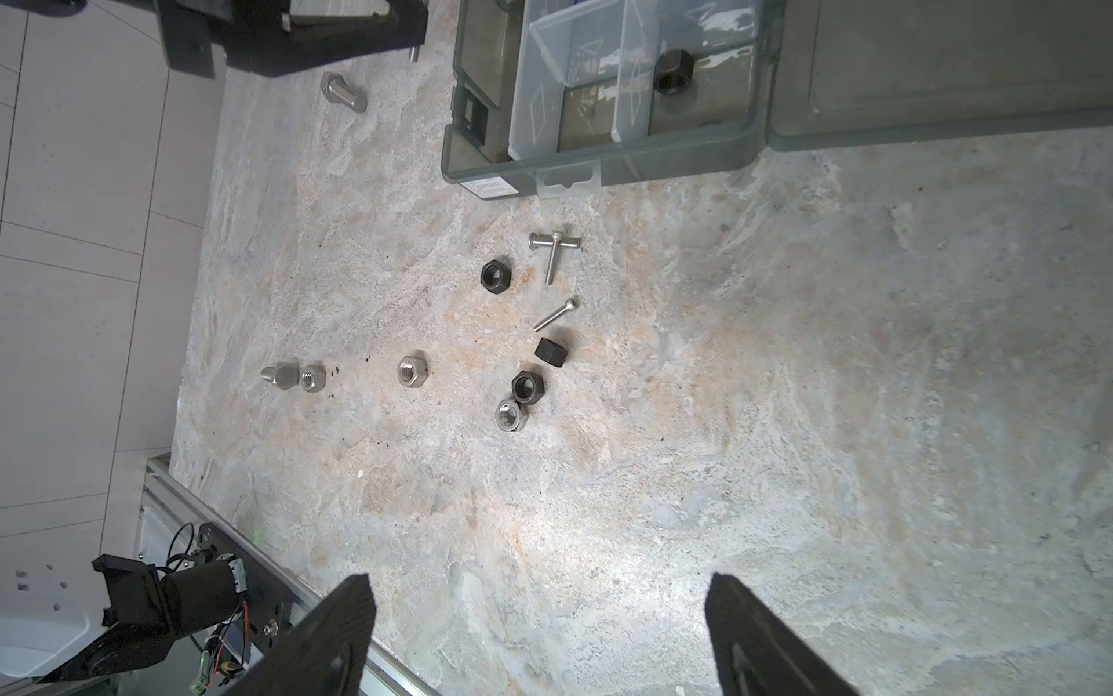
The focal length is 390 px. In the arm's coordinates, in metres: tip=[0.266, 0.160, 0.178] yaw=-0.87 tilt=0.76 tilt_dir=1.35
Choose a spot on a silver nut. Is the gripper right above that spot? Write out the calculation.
Silver nut: at (510, 415)
Spot straight below the gripper: (667, 490)
Offset right in the picture ≈ -0.112 m
Offset up in the picture ≈ 0.043 m
Picture right, in the arm's axes = (cos(yaw), sin(yaw)) = (cos(-0.87), sin(-0.87)) = (0.645, -0.764)
Picture up, in the arm's axes = (-sin(yaw), cos(yaw)) = (0.764, 0.645)
Move = offset right × picture right + offset up × picture up = -0.112 × (0.645, -0.764) + 0.043 × (0.764, 0.645) = (-0.039, 0.113) m
Goal = tip + move = (0.266, 0.160) + (-0.039, 0.113) = (0.227, 0.273) m
Distance to move = √((-0.039)² + 0.113²) = 0.120 m
Lined up (within 0.02 m)? 0.120 ≥ 0.02, so no
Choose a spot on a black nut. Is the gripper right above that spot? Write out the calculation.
Black nut: at (673, 71)
Spot straight below the gripper: (667, 490)
Offset right in the picture ≈ 0.019 m
Offset up in the picture ≈ 0.229 m
Picture right, in the arm's axes = (cos(yaw), sin(yaw)) = (cos(-0.87), sin(-0.87)) = (0.645, -0.764)
Picture up, in the arm's axes = (-sin(yaw), cos(yaw)) = (0.764, 0.645)
Move = offset right × picture right + offset up × picture up = 0.019 × (0.645, -0.764) + 0.229 × (0.764, 0.645) = (0.187, 0.133) m
Goal = tip + move = (0.266, 0.160) + (0.187, 0.133) = (0.453, 0.293) m
Distance to move = √(0.187² + 0.133²) = 0.229 m
Lined up (within 0.02 m)? 0.229 ≥ 0.02, so no
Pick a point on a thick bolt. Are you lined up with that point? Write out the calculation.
Thick bolt: at (282, 376)
Spot straight below the gripper: (667, 490)
Offset right in the picture ≈ -0.399 m
Offset up in the picture ≈ 0.087 m
Picture right, in the arm's axes = (cos(yaw), sin(yaw)) = (cos(-0.87), sin(-0.87)) = (0.645, -0.764)
Picture up, in the arm's axes = (-sin(yaw), cos(yaw)) = (0.764, 0.645)
Move = offset right × picture right + offset up × picture up = -0.399 × (0.645, -0.764) + 0.087 × (0.764, 0.645) = (-0.191, 0.361) m
Goal = tip + move = (0.266, 0.160) + (-0.191, 0.361) = (0.075, 0.521) m
Distance to move = √((-0.191)² + 0.361²) = 0.408 m
Lined up (within 0.02 m)? 0.408 ≥ 0.02, so no
